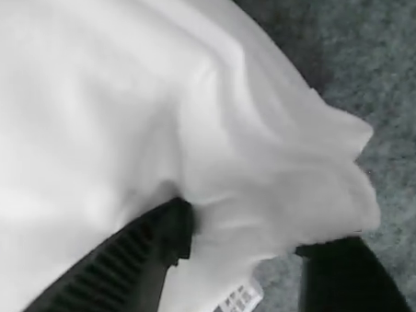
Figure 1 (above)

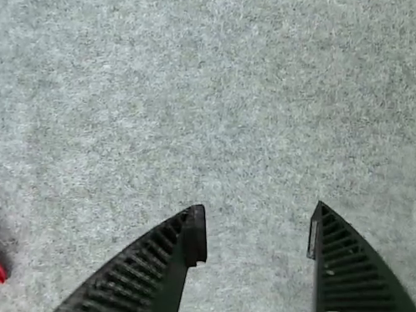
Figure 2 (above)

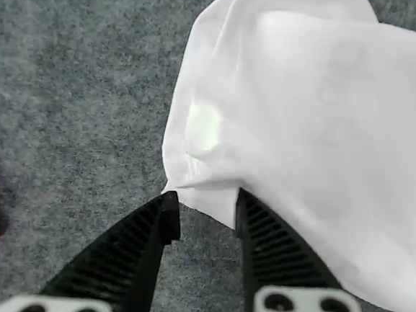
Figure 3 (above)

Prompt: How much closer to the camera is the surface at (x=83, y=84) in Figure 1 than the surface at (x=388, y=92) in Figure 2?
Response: 0.122 metres

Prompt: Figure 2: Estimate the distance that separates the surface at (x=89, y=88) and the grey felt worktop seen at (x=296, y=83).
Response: 0.138 metres

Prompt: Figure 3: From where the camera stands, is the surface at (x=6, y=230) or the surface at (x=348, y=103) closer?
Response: the surface at (x=348, y=103)

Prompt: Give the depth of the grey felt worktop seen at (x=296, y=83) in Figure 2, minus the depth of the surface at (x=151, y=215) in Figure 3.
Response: 0.133 metres

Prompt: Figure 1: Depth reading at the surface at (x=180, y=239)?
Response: 0.127 metres

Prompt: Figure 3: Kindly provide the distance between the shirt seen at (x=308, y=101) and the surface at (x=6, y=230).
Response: 0.163 metres

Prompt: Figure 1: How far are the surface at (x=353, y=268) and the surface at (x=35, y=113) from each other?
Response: 0.101 metres

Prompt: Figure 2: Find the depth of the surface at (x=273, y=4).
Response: 0.251 metres

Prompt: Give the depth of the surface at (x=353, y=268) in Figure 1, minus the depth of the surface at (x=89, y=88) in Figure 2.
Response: -0.156 metres

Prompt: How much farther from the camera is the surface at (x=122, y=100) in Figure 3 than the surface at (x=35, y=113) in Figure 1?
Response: 0.020 metres

